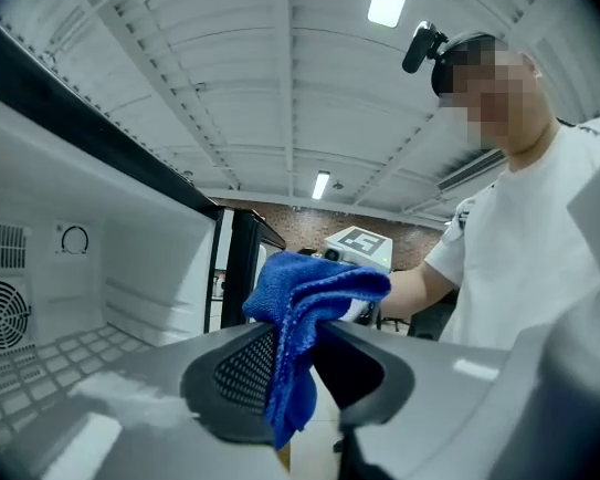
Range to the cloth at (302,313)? 0.10 m.
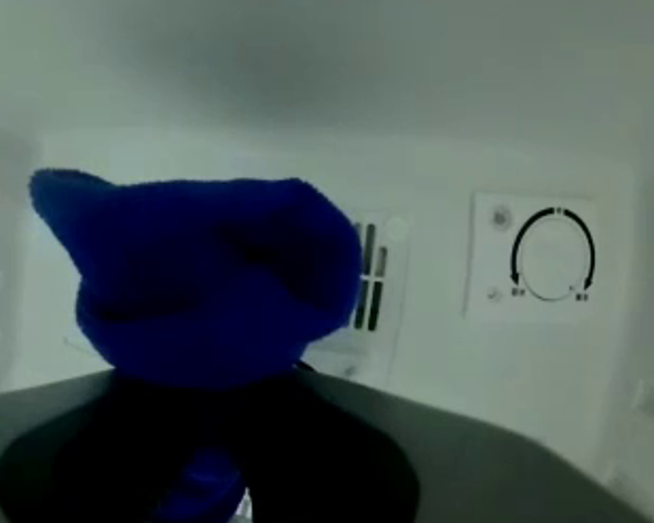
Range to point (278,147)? 0.14 m.
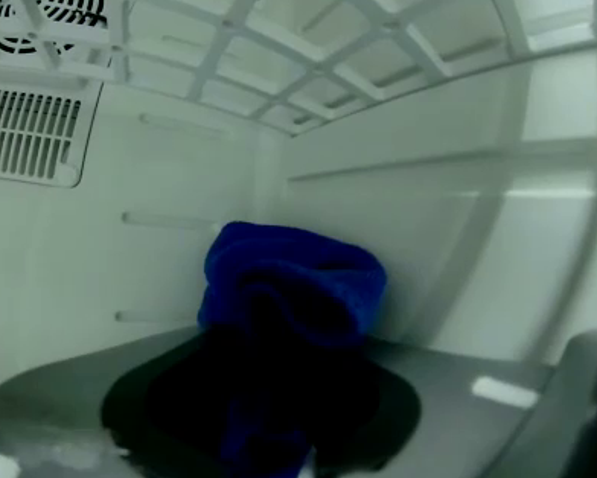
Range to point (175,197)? 0.12 m.
